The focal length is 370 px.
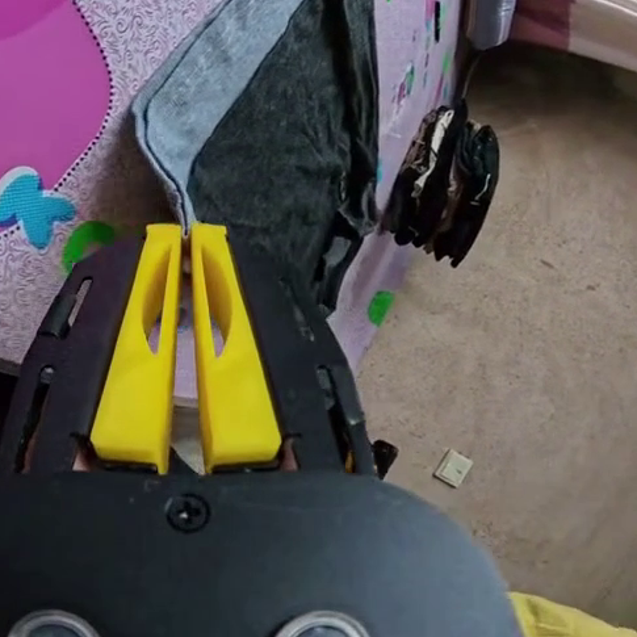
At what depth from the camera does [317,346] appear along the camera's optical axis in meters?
0.089

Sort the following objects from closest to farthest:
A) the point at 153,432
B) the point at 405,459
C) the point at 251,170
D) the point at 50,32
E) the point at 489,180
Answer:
the point at 153,432
the point at 50,32
the point at 251,170
the point at 489,180
the point at 405,459

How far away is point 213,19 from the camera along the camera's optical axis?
16.8cm

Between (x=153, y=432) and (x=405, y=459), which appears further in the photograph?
(x=405, y=459)

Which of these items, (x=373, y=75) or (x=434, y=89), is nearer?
(x=373, y=75)

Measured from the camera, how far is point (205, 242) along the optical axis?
110mm

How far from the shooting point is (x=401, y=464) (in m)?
1.226

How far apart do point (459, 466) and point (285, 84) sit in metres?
1.245

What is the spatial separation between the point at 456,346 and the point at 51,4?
1.339 metres

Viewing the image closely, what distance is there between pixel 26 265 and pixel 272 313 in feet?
0.480

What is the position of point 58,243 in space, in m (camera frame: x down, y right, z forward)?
(-0.035, -0.135, 0.159)

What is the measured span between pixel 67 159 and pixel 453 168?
930 mm

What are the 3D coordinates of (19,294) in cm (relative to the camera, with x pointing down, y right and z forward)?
(-0.5, -15.3, 15.1)

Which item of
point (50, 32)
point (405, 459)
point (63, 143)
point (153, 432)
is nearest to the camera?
point (153, 432)

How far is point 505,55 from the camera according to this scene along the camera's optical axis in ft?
4.818

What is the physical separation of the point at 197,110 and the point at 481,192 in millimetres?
815

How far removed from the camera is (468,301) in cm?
129.5

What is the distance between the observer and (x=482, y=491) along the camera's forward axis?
114.8 centimetres

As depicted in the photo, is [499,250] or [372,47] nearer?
[372,47]

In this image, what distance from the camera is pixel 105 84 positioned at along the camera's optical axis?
13.4 cm

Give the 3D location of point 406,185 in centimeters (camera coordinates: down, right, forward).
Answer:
(-33.6, 24.7, 95.6)

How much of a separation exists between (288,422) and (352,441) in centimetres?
1.4

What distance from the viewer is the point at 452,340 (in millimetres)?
1278
